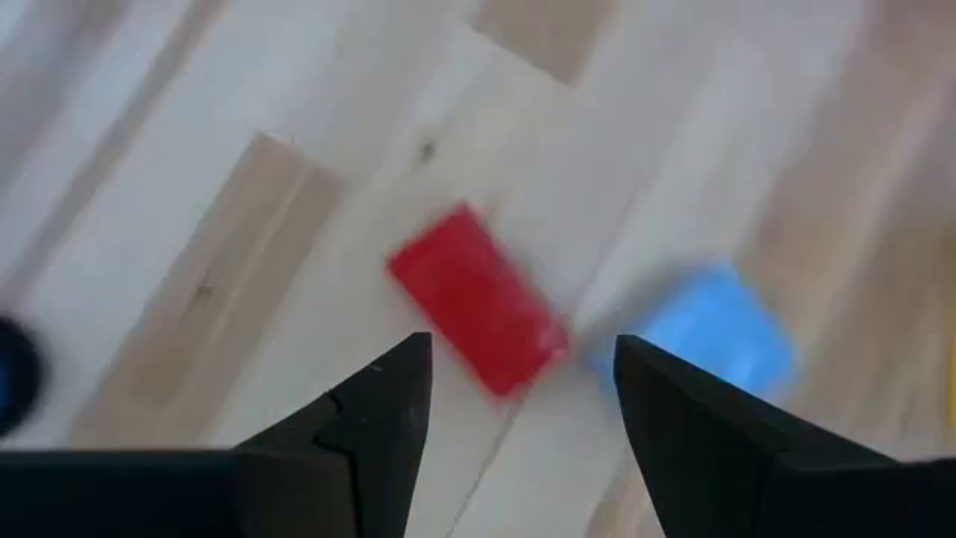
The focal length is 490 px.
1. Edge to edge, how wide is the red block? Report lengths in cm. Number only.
3.4
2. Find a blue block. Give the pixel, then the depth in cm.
<716, 336>, 15.6 cm
